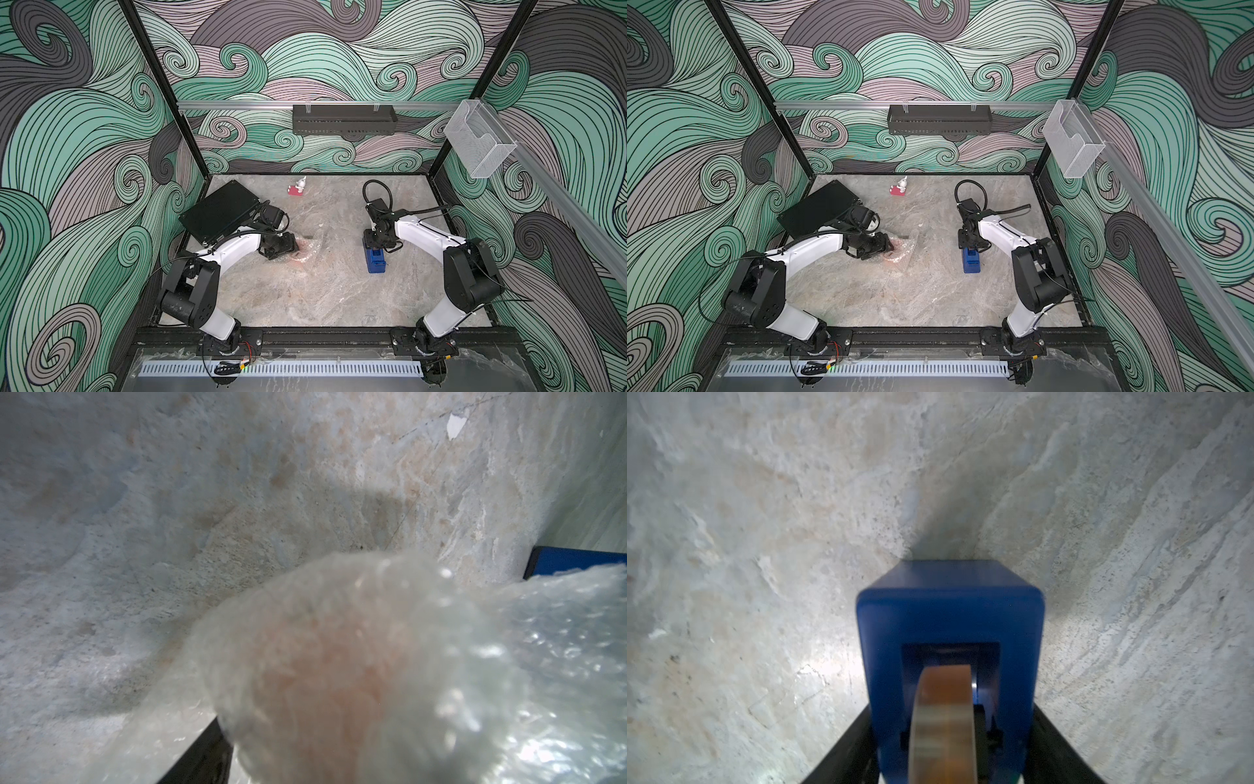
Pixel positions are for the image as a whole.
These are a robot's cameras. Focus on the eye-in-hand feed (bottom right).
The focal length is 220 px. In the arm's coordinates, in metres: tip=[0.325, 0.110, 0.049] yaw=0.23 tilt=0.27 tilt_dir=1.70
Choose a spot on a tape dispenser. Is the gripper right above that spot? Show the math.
Tape dispenser: pixel (949, 612)
Spot straight below the gripper: (944, 654)
Gap right in the picture: about 0.000 m
Gap up in the picture: about 0.048 m
Picture right, in the arm's axes = (cos(yaw), sin(yaw)) = (cos(0.23), sin(0.23)) = (0.974, 0.228)
Picture up, in the arm's axes = (-sin(yaw), cos(yaw)) = (-0.228, 0.974)
Move = gap right * picture right + gap up * picture up = 0.000 * (0.974, 0.228) + 0.048 * (-0.228, 0.974) = (-0.011, 0.047) m
New position = tip + move = (0.325, 0.110) + (-0.011, 0.047) = (0.314, 0.157) m
Distance to move = sqrt((-0.011)^2 + 0.047^2) = 0.048 m
Lined up (within 0.02 m)? 0.048 >= 0.02, so no
